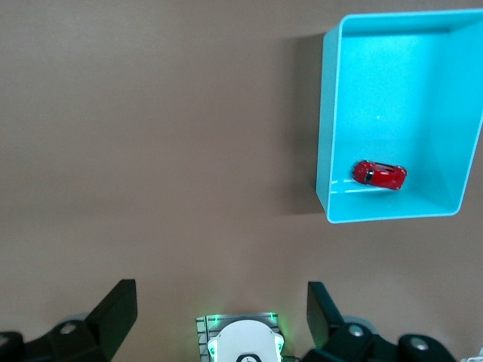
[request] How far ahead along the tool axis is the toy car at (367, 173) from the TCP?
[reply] Close to 37.5 centimeters.
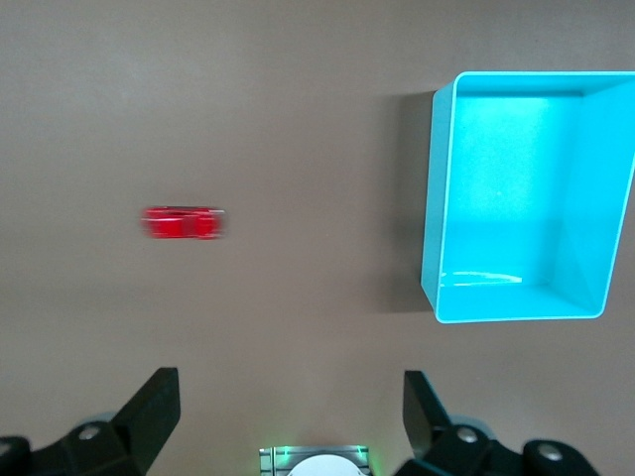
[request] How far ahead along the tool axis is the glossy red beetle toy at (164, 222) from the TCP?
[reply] Close to 38.3 centimeters.
